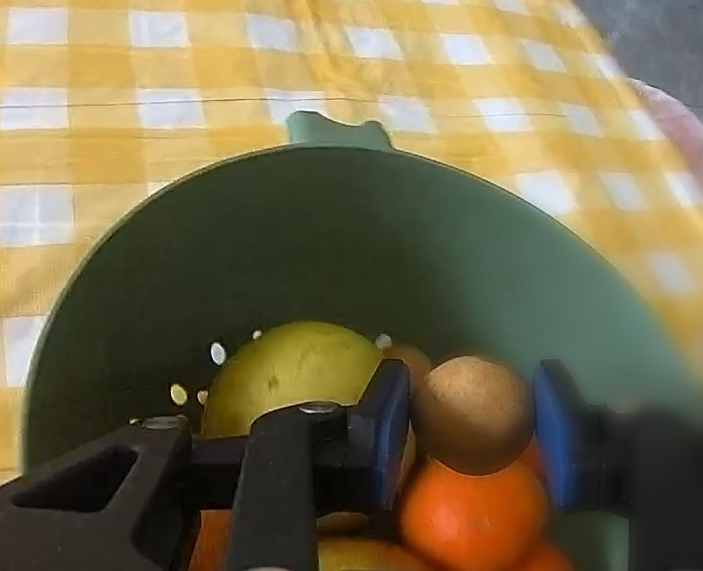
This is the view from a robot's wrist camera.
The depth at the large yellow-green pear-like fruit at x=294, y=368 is 188 mm.
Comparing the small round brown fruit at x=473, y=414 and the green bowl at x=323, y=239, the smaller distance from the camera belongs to the small round brown fruit.
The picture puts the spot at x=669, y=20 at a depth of 1558 mm.
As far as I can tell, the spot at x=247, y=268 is 210 mm from the camera.
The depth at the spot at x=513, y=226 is 228 mm.
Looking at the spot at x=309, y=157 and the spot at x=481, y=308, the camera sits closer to the spot at x=309, y=157.
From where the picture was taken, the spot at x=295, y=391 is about 183 mm away.
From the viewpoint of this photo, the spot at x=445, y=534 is 186 mm away.
